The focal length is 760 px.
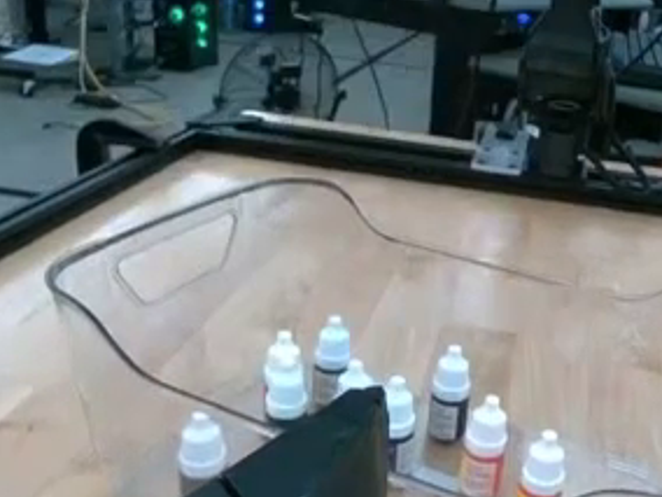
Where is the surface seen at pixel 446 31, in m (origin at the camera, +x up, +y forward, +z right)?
(0.322, 1.117, 0.172)

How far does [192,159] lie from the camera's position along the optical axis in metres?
0.764

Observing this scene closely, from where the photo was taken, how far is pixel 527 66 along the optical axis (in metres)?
0.703

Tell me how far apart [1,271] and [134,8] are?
4.013 m

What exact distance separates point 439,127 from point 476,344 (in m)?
0.740

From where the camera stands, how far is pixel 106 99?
3982 mm

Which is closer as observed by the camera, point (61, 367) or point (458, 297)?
point (61, 367)

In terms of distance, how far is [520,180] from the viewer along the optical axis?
2.384 ft

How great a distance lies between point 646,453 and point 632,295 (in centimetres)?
19.2

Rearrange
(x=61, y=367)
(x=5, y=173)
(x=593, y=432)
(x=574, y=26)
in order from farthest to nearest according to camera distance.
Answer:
(x=5, y=173), (x=574, y=26), (x=61, y=367), (x=593, y=432)

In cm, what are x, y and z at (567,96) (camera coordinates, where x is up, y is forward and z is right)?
(14.6, 70.0, 22.6)

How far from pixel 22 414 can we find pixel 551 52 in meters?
0.523

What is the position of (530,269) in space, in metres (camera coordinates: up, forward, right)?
(-0.016, 0.574, 0.155)

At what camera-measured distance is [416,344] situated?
18.35 inches

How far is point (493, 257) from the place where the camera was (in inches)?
23.26

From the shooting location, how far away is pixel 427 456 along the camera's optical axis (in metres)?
0.360

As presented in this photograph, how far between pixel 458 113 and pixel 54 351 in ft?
2.625

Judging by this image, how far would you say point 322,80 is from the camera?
361.0 centimetres

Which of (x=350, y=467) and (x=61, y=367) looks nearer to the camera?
(x=350, y=467)

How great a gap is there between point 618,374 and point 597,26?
371mm

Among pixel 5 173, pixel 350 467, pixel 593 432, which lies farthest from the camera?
pixel 5 173

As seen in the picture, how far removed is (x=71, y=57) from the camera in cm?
395.0

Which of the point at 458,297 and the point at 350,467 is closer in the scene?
the point at 350,467
